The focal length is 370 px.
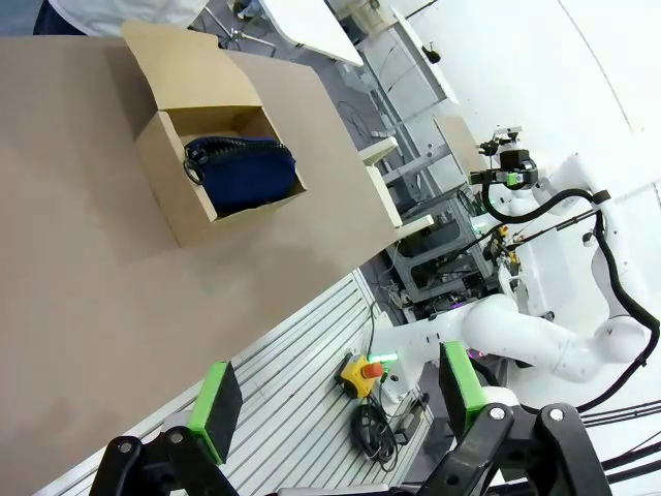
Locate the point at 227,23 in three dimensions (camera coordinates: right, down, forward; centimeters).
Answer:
(-72.5, -161.7, 222.4)

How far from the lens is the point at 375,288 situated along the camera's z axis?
2.525 m

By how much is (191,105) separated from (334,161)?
50.7 cm

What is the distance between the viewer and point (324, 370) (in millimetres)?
862

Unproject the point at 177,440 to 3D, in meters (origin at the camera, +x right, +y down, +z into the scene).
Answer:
(-0.046, 0.056, 0.096)

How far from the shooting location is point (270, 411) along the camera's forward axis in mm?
697

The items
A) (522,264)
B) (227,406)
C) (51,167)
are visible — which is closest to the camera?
(227,406)

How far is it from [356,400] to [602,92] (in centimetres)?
394.8

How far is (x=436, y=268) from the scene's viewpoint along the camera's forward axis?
2731 mm

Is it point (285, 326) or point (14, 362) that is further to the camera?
point (285, 326)

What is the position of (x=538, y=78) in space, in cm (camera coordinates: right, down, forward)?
(215.6, -182.0, 318.0)

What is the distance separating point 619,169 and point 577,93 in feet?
3.011

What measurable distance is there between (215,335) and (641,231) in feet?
14.224

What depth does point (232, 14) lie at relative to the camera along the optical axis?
91.76 inches

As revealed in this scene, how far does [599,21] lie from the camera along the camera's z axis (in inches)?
102.73

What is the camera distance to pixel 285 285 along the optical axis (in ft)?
2.195

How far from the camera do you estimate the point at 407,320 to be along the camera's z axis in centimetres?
271.5

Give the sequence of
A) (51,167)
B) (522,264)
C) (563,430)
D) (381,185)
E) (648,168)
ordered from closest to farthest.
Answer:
(563,430), (51,167), (381,185), (522,264), (648,168)

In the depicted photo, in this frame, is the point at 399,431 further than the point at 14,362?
Yes

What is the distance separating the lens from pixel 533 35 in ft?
9.937

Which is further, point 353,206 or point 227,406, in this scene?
point 353,206

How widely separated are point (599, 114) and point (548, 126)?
2.005 feet

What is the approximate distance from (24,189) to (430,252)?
8.067 ft
